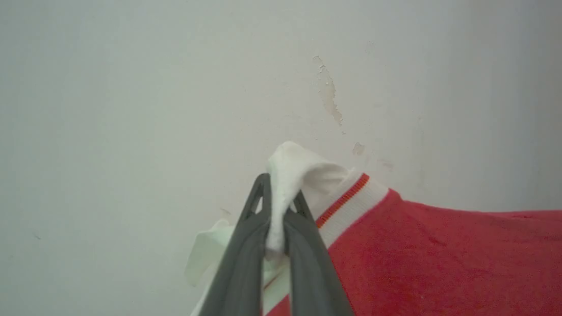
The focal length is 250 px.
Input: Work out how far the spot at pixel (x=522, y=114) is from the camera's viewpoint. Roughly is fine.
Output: 16 inches
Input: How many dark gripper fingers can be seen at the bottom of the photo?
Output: Two fingers
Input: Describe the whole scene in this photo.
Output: A dark two-fingered gripper reaches in from the bottom and pinches the white part of a red and white cloth. The red part of the cloth spreads out to the right, and behind it is a pale, mostly plain surface with a few faint marks.
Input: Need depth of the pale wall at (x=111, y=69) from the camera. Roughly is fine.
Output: 10 inches
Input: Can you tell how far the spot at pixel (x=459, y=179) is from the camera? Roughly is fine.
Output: 14 inches
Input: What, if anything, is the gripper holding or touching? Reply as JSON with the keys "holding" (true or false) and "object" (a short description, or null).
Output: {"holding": true, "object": "white part of a red and white cloth"}
